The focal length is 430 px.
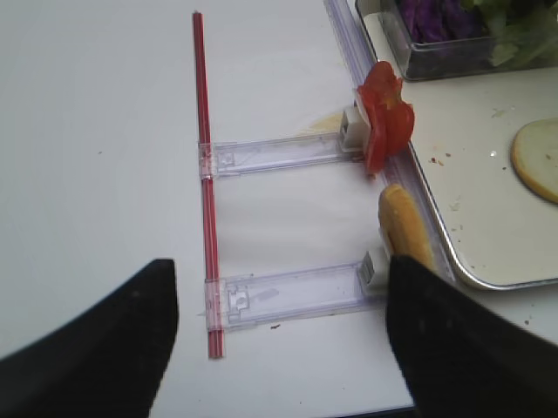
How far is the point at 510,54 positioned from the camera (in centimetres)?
42.1

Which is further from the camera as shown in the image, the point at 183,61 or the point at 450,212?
the point at 183,61

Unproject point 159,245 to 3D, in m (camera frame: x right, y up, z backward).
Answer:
(-0.100, -0.046, -0.353)

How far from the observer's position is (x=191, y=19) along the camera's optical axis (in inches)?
19.99

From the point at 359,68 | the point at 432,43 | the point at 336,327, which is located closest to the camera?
the point at 336,327

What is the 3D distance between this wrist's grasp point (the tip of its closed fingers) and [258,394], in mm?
205

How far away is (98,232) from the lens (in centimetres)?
36.1

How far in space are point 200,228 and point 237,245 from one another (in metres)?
0.035

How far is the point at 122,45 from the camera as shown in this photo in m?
0.486

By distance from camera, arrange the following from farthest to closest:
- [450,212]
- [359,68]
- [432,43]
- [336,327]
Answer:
[359,68]
[432,43]
[450,212]
[336,327]

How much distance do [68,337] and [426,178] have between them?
1.120 feet

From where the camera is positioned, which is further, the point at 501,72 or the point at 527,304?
the point at 501,72

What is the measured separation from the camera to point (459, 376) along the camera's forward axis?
79 millimetres

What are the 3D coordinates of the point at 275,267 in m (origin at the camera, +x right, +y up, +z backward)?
(-0.004, -0.063, -0.343)

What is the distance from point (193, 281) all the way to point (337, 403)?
136 mm

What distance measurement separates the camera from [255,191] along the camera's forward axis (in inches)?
15.03

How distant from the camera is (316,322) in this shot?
0.317 meters

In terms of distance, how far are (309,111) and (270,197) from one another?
0.110 m

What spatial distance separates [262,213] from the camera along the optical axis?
1.212 feet

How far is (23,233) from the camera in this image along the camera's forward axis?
363 mm

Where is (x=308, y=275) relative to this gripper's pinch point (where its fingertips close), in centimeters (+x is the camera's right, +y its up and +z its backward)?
(2.1, -4.0, -21.7)

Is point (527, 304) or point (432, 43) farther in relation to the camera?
point (432, 43)

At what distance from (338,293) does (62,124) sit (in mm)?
316

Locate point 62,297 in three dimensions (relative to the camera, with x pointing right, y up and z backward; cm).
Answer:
(-16.8, -8.3, -33.2)

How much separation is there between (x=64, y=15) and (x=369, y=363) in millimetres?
507

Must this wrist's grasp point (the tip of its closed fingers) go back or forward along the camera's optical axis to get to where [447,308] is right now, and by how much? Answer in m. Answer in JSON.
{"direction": "back", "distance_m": 0.034}

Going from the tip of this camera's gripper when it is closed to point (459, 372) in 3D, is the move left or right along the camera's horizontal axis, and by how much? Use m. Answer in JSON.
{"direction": "right", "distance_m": 0.032}
